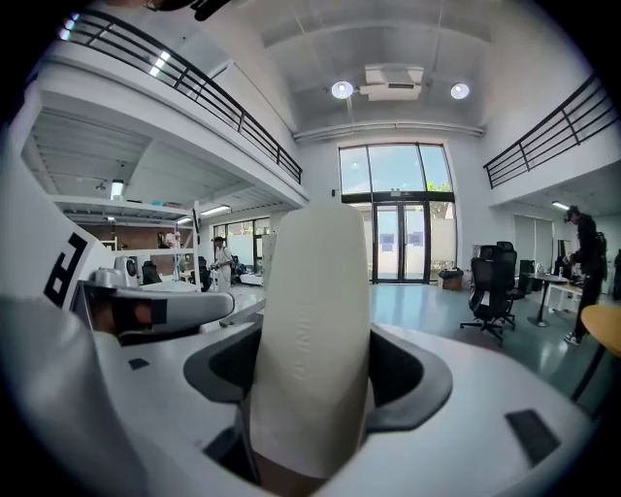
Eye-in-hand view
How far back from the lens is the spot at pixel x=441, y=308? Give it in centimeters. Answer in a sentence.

The z-distance from the camera to the spot at pixel x=441, y=308 is 224.5 cm.

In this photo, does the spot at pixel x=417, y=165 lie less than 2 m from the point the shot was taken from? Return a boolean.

false

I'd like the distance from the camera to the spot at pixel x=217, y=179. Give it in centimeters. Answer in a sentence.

In camera coordinates, the spot at pixel x=217, y=179 has a depth of 266.8 cm.

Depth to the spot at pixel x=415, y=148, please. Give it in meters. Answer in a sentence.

In this image, the depth of the spot at pixel x=415, y=148 is roughly 3.690 m.

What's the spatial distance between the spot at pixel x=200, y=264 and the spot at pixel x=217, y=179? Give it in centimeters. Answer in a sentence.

The straight-line distance between the spot at pixel x=200, y=264 and the spot at pixel x=217, y=179 is 420.5 cm.

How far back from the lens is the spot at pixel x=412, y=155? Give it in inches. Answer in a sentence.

The spot at pixel x=412, y=155 appears at a camera distance of 147.9 in.

